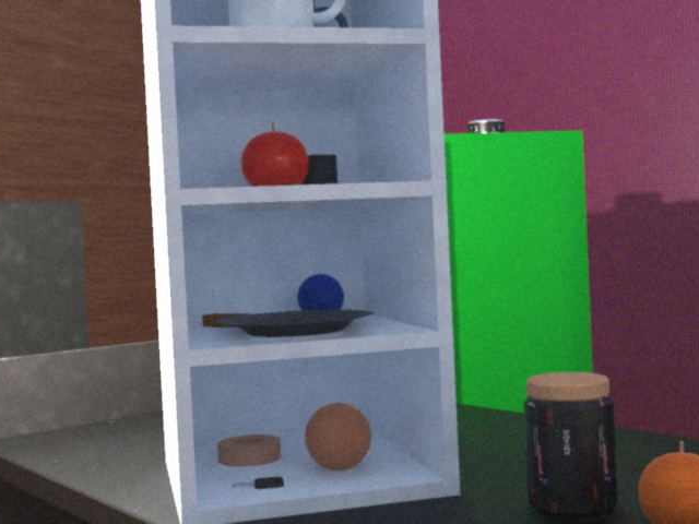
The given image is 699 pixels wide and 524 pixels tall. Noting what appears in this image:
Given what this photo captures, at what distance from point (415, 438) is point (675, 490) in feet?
1.009

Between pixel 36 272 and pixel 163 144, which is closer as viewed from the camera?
pixel 163 144

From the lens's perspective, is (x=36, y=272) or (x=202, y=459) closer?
(x=202, y=459)

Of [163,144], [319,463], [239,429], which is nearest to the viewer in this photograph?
[163,144]

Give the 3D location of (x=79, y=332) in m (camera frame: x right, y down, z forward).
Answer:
(-0.530, 0.138, 1.840)

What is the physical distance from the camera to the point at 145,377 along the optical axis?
1.392m

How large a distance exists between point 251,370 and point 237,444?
12.4cm

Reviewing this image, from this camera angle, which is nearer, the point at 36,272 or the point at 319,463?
the point at 319,463

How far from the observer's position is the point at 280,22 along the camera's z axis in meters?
0.866

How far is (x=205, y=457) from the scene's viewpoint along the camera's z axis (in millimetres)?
1020

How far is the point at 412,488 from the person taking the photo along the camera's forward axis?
866 mm

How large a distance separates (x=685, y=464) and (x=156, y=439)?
702 millimetres

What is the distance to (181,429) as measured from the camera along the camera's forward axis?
0.814 m

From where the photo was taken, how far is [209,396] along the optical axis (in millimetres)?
1082

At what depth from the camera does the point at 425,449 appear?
3.040ft

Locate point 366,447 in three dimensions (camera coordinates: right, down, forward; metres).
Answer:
(0.017, 0.183, 0.921)

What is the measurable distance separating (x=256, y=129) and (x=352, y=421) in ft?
1.231

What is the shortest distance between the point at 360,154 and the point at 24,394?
0.577 metres

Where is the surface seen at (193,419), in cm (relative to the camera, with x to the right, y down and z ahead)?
(-17.9, 18.2, 107.9)

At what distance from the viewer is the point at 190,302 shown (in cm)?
107.6

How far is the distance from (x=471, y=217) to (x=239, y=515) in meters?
1.331

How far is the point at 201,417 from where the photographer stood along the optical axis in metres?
1.081

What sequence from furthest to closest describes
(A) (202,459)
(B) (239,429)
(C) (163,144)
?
(B) (239,429)
(A) (202,459)
(C) (163,144)
